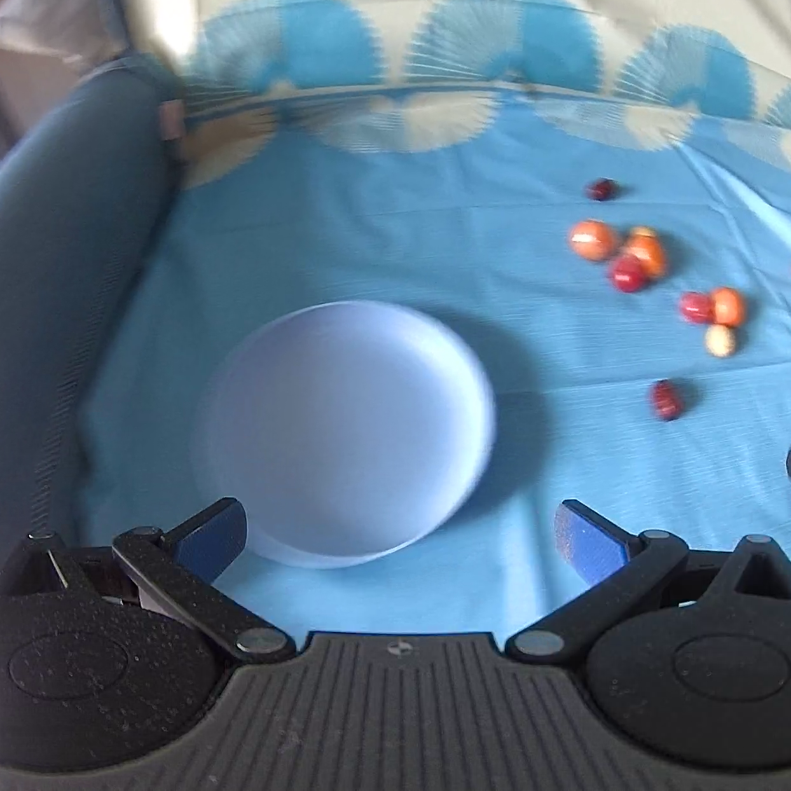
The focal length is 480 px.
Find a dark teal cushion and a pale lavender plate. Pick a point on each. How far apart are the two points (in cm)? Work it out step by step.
Dark teal cushion: at (36, 321), depth ≈ 29.8 cm
Pale lavender plate: at (265, 474), depth ≈ 31.0 cm
Offset across the image ≈ 23.4 cm
Depth offset = 31.0 - 29.8 = 1.2 cm
Straight-line distance = √(offset across the image² + depth offset²) = √(23.4² + 1.2²) = 23.4 cm
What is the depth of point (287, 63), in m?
0.491
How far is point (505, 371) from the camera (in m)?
0.351
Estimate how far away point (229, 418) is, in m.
0.323
